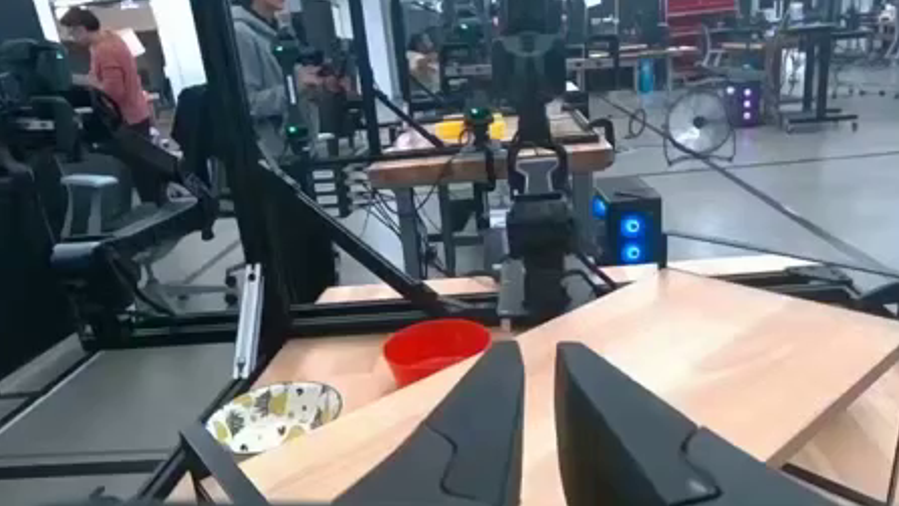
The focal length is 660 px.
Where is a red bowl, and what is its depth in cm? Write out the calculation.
Pixel: (432, 345)
Edge pixels: (390, 364), (478, 325)
Size in the image = √((478 − 390)² + (364 − 325)²) = 96 px
Physical size ≈ 10.8 cm
Distance = focal length × physical size / size in the image = 660 × 10.8 / 96 = 74.3 cm
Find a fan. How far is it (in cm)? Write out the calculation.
Pixel: (698, 123)
Edge pixels: (688, 89), (702, 156)
Size in the image = √((702 − 688)² + (156 − 89)²) = 68 px
Physical size ≈ 44.2 cm
Distance = focal length × physical size / size in the image = 660 × 44.2 / 68 = 429.0 cm
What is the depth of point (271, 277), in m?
0.86
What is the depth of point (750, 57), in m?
4.23
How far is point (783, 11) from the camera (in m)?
4.16
